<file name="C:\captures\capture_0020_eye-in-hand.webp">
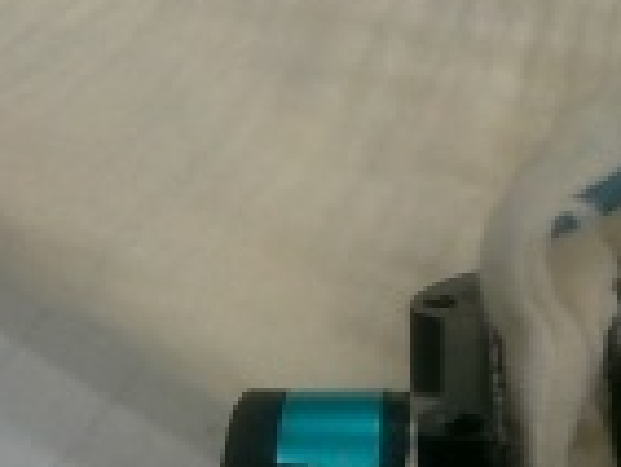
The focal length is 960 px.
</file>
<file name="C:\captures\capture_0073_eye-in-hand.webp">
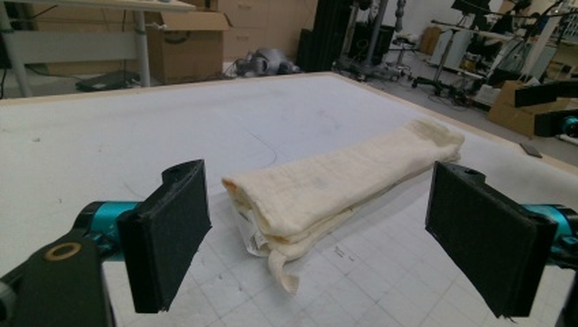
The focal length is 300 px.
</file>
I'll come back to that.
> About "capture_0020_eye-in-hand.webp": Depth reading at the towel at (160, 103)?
14.0 centimeters
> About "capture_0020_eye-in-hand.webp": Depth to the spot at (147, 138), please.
13.6 centimeters
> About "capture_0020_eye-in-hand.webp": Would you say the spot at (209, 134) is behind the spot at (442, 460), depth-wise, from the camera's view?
yes
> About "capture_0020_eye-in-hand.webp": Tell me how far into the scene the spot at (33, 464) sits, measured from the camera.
12.8 centimeters
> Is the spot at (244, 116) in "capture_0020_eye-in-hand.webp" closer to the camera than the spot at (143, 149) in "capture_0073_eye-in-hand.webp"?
yes
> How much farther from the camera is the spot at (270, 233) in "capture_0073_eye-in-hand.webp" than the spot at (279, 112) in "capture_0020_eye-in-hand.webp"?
5.2 centimeters
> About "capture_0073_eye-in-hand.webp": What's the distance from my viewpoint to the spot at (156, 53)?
217.1 centimeters
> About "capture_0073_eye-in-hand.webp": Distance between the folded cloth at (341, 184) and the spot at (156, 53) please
232.4 centimeters
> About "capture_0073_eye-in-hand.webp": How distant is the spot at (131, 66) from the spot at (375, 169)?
242.1 centimeters
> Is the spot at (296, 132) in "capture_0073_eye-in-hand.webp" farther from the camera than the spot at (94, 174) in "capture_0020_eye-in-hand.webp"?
yes
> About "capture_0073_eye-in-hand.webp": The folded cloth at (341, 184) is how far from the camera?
25.1 centimeters
